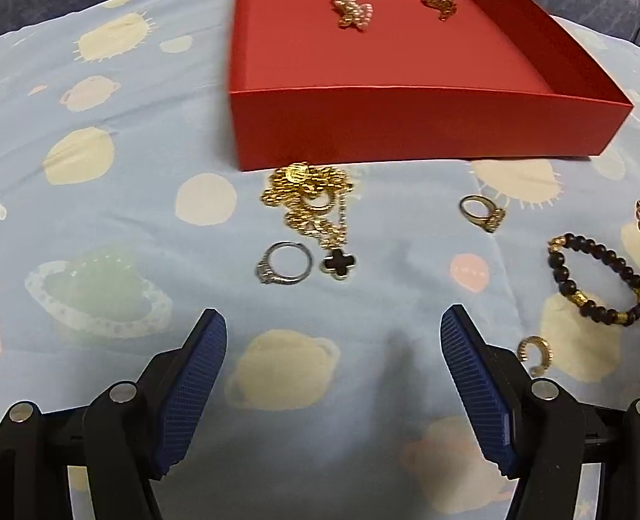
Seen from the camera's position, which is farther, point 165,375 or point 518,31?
point 518,31

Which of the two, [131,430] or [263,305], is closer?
[131,430]

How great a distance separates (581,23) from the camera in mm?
683

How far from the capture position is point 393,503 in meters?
0.116

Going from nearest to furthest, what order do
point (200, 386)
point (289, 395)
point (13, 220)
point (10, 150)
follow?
point (200, 386) < point (289, 395) < point (13, 220) < point (10, 150)

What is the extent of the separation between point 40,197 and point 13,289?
54 mm

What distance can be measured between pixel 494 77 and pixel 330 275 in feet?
0.672

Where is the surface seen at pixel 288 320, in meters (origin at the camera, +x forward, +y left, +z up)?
(0.149, 0.012, -0.024)

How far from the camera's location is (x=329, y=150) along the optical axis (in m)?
0.178

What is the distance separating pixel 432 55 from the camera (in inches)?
9.71

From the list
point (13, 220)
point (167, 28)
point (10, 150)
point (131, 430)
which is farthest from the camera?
point (167, 28)

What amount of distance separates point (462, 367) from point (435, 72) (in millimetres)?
214

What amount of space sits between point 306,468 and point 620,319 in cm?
16.7

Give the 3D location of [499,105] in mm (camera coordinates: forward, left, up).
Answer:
(160, -87, 74)

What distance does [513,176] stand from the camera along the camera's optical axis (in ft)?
0.641

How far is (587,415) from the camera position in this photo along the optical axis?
6.8 centimetres

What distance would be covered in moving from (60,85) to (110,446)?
0.848 ft

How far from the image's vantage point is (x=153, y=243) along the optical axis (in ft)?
0.520

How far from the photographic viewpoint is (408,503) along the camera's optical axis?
0.381 ft

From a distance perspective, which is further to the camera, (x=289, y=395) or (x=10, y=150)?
(x=10, y=150)

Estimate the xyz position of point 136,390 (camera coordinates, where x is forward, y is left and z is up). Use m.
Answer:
(0.077, 0.042, -0.031)

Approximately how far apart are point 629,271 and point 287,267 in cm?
18.9

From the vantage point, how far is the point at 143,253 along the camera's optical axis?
15.6cm
